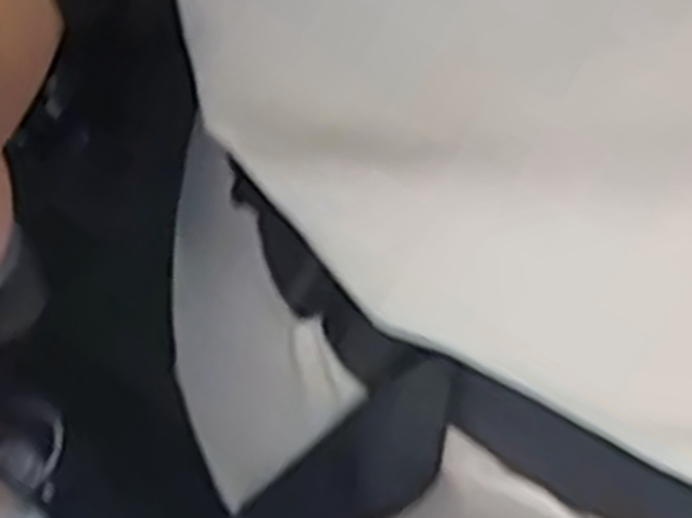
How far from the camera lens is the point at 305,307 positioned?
34.3cm

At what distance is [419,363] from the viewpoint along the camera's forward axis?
0.319 m

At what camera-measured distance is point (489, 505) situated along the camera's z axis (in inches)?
13.14

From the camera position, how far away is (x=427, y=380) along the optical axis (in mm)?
319

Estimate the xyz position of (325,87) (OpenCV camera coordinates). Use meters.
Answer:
(-0.005, -0.042, 0.307)

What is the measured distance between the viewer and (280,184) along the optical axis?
1.036ft

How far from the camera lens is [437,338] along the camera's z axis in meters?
0.301

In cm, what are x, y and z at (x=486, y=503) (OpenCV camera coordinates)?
(3.7, 6.6, 33.4)

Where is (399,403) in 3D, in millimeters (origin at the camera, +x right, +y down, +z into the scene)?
(14, 38, 325)

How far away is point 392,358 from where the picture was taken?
0.325 metres

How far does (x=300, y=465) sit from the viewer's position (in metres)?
0.373

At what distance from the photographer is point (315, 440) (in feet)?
1.187
